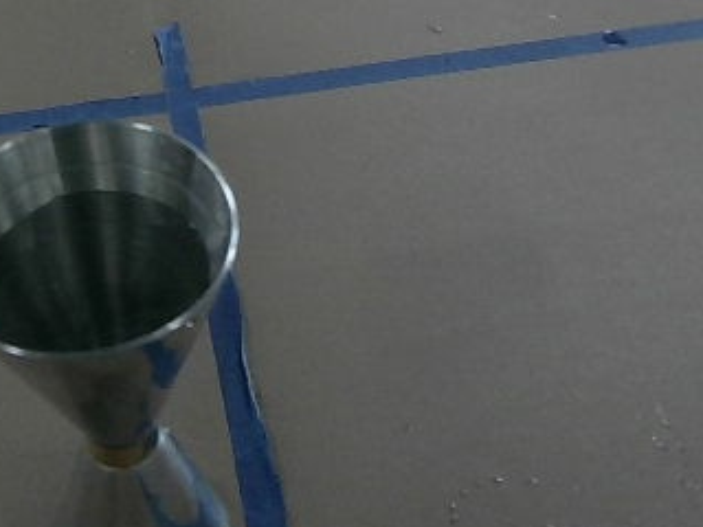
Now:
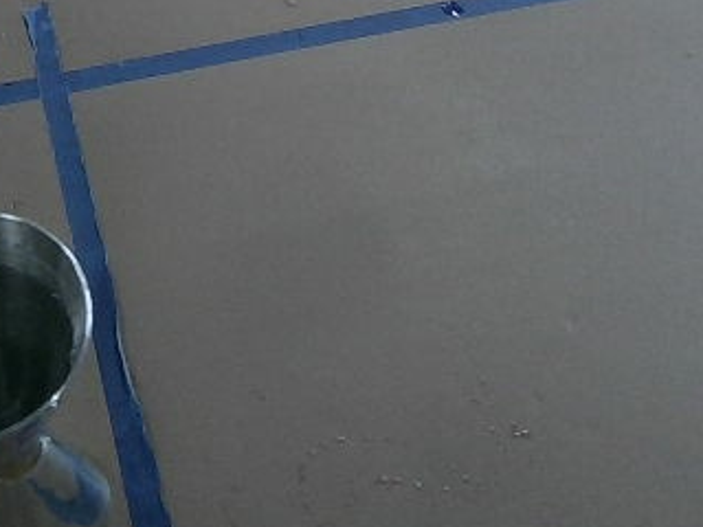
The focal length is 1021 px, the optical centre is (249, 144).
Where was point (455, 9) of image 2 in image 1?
[617, 40]
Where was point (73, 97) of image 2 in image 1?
[202, 112]
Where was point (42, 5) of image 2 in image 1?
[174, 26]
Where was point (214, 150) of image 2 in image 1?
[351, 168]
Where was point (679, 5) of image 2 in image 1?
out of view
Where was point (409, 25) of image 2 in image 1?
[565, 53]
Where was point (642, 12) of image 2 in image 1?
out of view
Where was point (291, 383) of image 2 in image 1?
[438, 413]
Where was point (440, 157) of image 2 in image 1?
[606, 184]
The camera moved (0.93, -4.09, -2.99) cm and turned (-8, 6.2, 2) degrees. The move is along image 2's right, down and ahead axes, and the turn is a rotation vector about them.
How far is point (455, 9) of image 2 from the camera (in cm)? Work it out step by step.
Match in image 1: (617, 40)
Lens distortion: small
Corrected for the turn = (617, 40) rotated by (8, -6.2, -2) degrees = (497, -112)
Shift in y = -112 − 9 = -121 px
Pixels from centre = -112 − 144 = -256 px
Depth = (focal length × move down − pixels from centre × move ahead) ÷ shift = (1021 × (-4.09) − (-256) × (-2.99)) ÷ (-121) = (-4175.89 − 765.44) ÷ (-121) = -4941.33 ÷ (-121) = 40.8 cm
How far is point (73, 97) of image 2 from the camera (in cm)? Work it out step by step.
Match in image 1: (202, 112)
Lens distortion: small
Corrected for the turn = (202, 112) rotated by (8, -6.2, -2) degrees = (85, -30)
Shift in y = -30 − 97 = -127 px
Pixels from centre = -30 − 144 = -174 px
Depth = (focal length × move down − pixels from centre × move ahead) ÷ shift = (1021 × (-4.09) − (-174) × (-2.99)) ÷ (-127) = (-4175.89 − 520.26) ÷ (-127) = -4696.15 ÷ (-127) = 37.0 cm
